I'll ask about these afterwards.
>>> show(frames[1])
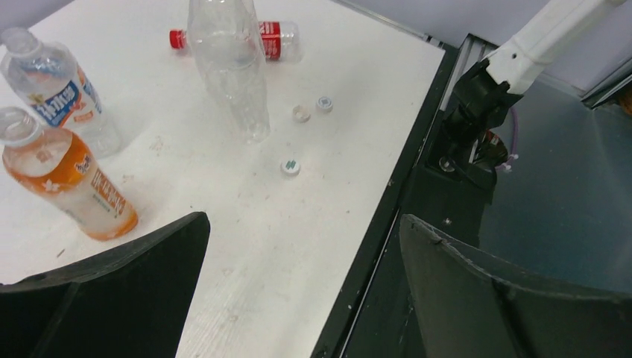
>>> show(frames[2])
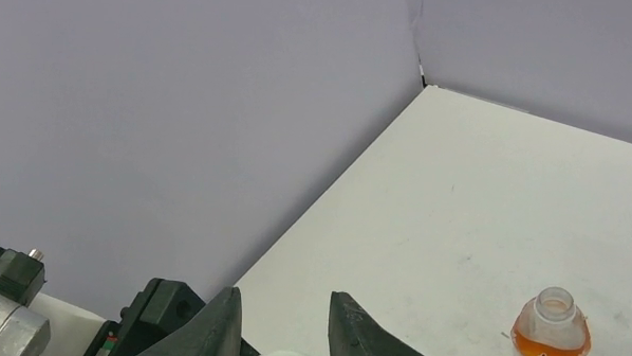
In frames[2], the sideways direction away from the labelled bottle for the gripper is left.
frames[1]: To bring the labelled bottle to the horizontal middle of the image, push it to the right.
